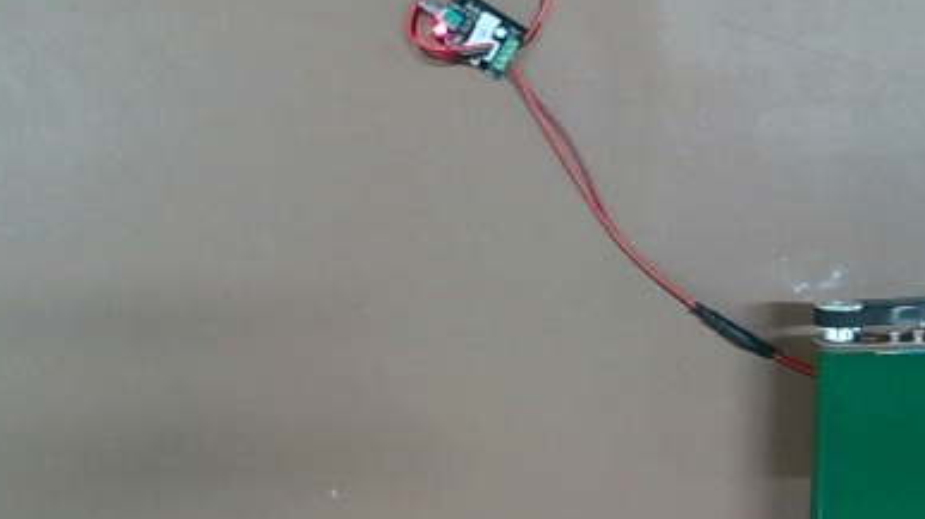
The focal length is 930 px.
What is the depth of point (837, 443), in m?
0.542
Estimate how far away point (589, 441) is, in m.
0.611
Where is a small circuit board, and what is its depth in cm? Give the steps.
Position in the image: (474, 25)
Opposite edges: (441, 10), (513, 56)
Size in the image = sqrt((513 - 441)^2 + (56 - 10)^2) = 85 px
Physical size ≈ 5.2 cm
Depth = focal length * physical size / size in the image = 930 * 5.2 / 85 = 56.9 cm
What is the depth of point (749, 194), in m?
0.585
